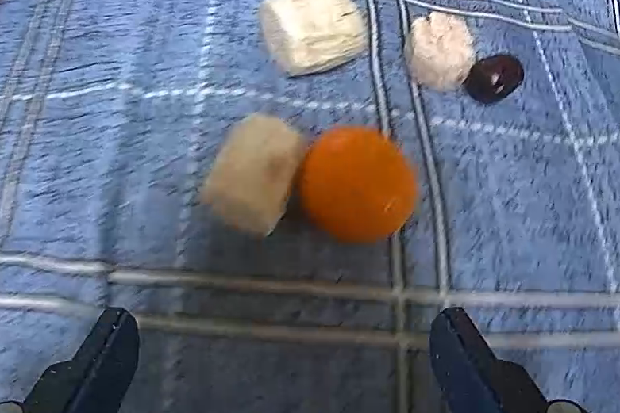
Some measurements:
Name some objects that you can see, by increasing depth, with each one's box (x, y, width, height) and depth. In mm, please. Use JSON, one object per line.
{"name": "orange fruit", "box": [297, 126, 121, 117], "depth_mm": 137}
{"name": "beige food chunk", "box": [200, 113, 107, 124], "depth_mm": 137}
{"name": "beige food chunk", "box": [406, 12, 70, 79], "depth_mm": 176}

